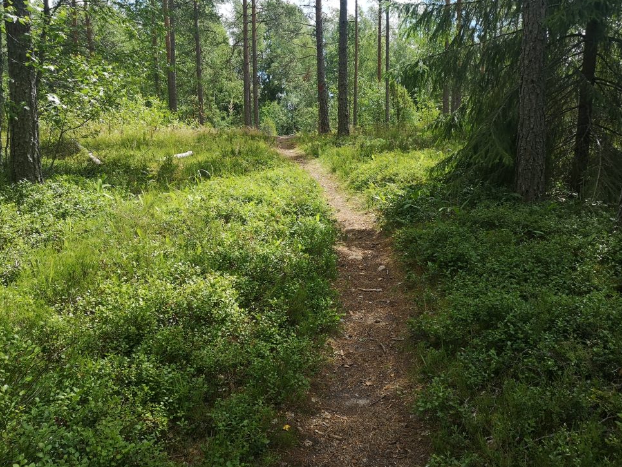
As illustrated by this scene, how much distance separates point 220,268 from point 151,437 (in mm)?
2832

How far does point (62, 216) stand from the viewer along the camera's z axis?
7203 mm

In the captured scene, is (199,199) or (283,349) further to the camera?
(199,199)

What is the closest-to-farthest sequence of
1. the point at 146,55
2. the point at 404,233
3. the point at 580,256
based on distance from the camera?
the point at 580,256 → the point at 404,233 → the point at 146,55

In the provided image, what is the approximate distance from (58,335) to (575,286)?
18.2 ft

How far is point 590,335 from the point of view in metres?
3.66

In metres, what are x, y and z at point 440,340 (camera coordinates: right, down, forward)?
(1.44, 1.19, 4.44)

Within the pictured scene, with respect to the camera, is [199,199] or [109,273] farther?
[199,199]

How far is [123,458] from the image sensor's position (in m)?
2.81

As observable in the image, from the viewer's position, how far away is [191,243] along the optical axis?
20.6 ft

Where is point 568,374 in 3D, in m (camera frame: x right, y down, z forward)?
(2.13, 1.16, 3.27)

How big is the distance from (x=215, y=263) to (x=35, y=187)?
511cm

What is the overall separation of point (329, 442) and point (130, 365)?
1961mm

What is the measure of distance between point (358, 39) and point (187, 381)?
120 ft

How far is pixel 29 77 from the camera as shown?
8.19m

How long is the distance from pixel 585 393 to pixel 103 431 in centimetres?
366

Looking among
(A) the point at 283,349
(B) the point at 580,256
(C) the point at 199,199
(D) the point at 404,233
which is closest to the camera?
(A) the point at 283,349

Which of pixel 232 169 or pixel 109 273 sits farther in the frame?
pixel 232 169

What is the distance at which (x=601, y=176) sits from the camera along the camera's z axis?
23.7 ft

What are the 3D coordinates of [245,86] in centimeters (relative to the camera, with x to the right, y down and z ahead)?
(-404, -908, 2456)

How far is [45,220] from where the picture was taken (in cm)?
674

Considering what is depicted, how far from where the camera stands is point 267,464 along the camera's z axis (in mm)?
3093

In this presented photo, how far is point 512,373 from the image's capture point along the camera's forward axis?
3.62 metres
